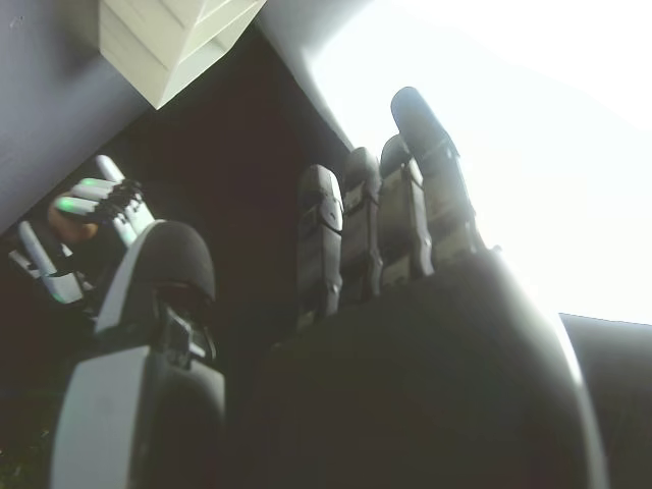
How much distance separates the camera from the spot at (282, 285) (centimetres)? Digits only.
88.8
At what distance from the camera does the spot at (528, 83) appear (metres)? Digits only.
0.458
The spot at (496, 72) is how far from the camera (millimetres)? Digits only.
473
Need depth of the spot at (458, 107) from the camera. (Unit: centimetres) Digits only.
53.1
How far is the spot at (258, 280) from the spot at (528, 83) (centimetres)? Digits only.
71.1
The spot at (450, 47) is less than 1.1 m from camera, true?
yes
